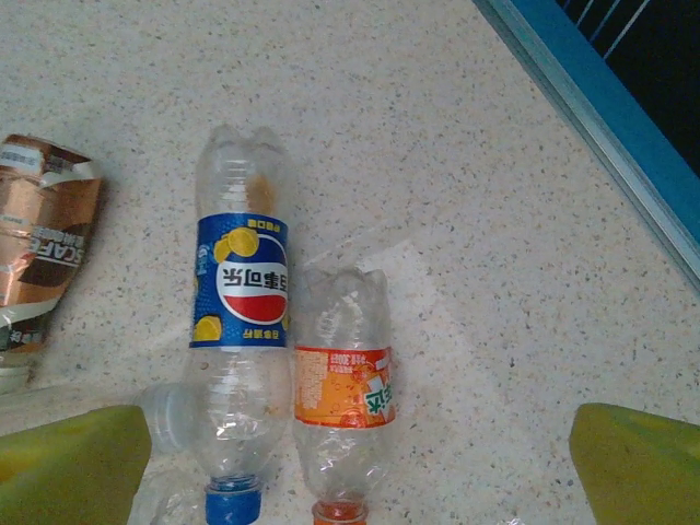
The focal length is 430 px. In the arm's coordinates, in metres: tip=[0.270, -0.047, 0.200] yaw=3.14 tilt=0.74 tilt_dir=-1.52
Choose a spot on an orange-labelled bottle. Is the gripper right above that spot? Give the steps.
Orange-labelled bottle: pixel (342, 405)
Spot straight below the gripper: (372, 405)
Offset right in the picture ≈ -0.015 m
Offset up in the picture ≈ 0.000 m
Picture right, in the arm's axes = (cos(yaw), sin(yaw)) = (cos(3.14), sin(3.14)) = (-1.000, 0.002)
Picture up, in the arm's axes = (-sin(yaw), cos(yaw)) = (-0.002, -1.000)
Move = offset right × picture right + offset up × picture up = -0.015 × (-1.000, 0.002) + 0.000 × (-0.002, -1.000) = (0.015, 0.000) m
Goal = tip + move = (0.270, -0.047) + (0.015, 0.000) = (0.285, -0.047) m
Distance to move = √(0.015² + 0.000²) = 0.015 m
Lined up (within 0.02 m)? 0.015 < 0.02, so yes
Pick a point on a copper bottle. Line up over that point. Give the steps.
Copper bottle: pixel (38, 257)
Spot straight below the gripper: (372, 405)
Offset right in the picture ≈ -0.208 m
Offset up in the picture ≈ 0.090 m
Picture right, in the arm's axes = (cos(yaw), sin(yaw)) = (cos(3.14), sin(3.14)) = (-1.000, 0.002)
Picture up, in the arm's axes = (-sin(yaw), cos(yaw)) = (-0.002, -1.000)
Move = offset right × picture right + offset up × picture up = -0.208 × (-1.000, 0.002) + 0.090 × (-0.002, -1.000) = (0.208, -0.090) m
Goal = tip + move = (0.270, -0.047) + (0.208, -0.090) = (0.478, -0.137) m
Distance to move = √(0.208² + (-0.090)²) = 0.227 m
Lined up before moving (within 0.02 m)? 0.227 ≥ 0.02, so no
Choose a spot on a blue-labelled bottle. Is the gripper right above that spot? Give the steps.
Blue-labelled bottle: pixel (241, 328)
Spot straight below the gripper: (372, 405)
Offset right in the picture ≈ -0.071 m
Offset up in the picture ≈ 0.041 m
Picture right, in the arm's axes = (cos(yaw), sin(yaw)) = (cos(3.14), sin(3.14)) = (-1.000, 0.002)
Picture up, in the arm's axes = (-sin(yaw), cos(yaw)) = (-0.002, -1.000)
Move = offset right × picture right + offset up × picture up = -0.071 × (-1.000, 0.002) + 0.041 × (-0.002, -1.000) = (0.071, -0.041) m
Goal = tip + move = (0.270, -0.047) + (0.071, -0.041) = (0.341, -0.088) m
Distance to move = √(0.071² + (-0.041)²) = 0.082 m
Lined up (within 0.02 m)? 0.082 ≥ 0.02, so no
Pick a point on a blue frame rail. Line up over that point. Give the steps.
Blue frame rail: pixel (591, 120)
Spot straight below the gripper: (372, 405)
Offset right in the picture ≈ 0.167 m
Offset up in the picture ≈ 0.198 m
Picture right, in the arm's axes = (cos(yaw), sin(yaw)) = (cos(3.14), sin(3.14)) = (-1.000, 0.002)
Picture up, in the arm's axes = (-sin(yaw), cos(yaw)) = (-0.002, -1.000)
Move = offset right × picture right + offset up × picture up = 0.167 × (-1.000, 0.002) + 0.198 × (-0.002, -1.000) = (-0.167, -0.198) m
Goal = tip + move = (0.270, -0.047) + (-0.167, -0.198) = (0.103, -0.245) m
Distance to move = √((-0.167)² + (-0.198)²) = 0.259 m
Lined up before moving (within 0.02 m)? 0.259 ≥ 0.02, so no
